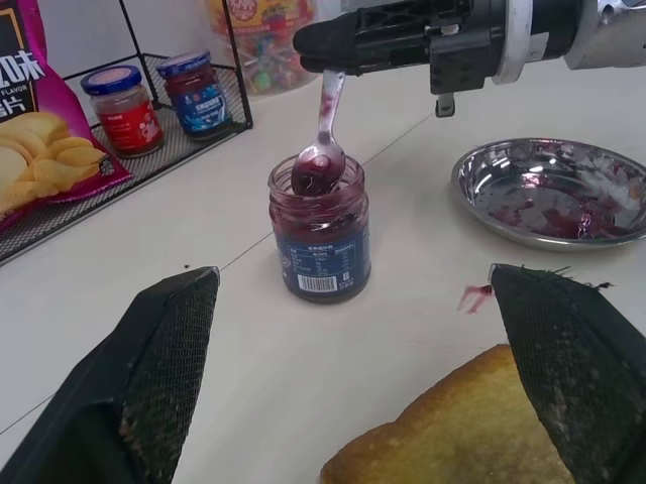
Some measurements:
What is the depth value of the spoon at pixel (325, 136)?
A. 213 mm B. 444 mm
A.
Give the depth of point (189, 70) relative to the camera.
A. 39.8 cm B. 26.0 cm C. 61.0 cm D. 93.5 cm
A.
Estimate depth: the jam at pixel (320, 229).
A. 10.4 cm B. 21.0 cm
B.
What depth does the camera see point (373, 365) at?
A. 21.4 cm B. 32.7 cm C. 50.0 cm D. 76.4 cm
A.
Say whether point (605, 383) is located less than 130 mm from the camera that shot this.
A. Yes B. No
A.
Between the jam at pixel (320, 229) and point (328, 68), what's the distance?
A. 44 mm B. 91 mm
B.
